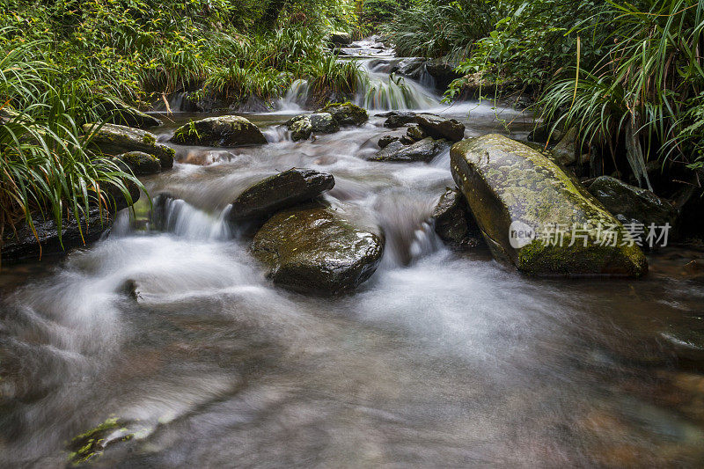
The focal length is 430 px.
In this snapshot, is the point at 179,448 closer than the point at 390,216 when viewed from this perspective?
Yes

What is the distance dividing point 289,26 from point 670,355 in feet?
37.8

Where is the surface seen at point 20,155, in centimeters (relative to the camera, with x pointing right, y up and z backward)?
(-213, 51, -275)

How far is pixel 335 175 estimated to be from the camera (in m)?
4.85

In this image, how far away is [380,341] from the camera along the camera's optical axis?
2439mm

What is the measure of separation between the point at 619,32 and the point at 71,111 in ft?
14.9

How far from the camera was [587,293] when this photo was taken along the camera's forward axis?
9.39 ft

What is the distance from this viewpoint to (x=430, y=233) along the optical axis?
385 centimetres

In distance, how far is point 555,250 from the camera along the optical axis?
3.06 metres

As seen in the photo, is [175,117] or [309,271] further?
[175,117]

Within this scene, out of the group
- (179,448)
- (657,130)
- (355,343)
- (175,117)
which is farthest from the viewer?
(175,117)

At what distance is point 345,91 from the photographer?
8898 mm

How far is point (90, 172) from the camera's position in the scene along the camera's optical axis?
330cm

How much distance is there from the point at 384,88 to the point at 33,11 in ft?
19.4

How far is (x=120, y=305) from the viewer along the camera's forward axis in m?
2.73

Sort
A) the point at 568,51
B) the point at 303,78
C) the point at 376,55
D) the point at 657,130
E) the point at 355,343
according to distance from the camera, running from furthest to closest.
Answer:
the point at 376,55 → the point at 303,78 → the point at 568,51 → the point at 657,130 → the point at 355,343

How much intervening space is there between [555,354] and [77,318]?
2755 mm

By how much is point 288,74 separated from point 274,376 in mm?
8249

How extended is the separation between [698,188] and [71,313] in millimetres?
4649

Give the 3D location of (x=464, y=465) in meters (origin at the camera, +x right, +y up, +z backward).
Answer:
(0.40, -0.83, -1.53)

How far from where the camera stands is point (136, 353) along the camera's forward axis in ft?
7.35

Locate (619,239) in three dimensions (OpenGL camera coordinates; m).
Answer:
(1.91, -0.04, -3.05)

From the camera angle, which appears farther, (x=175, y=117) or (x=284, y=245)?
(x=175, y=117)
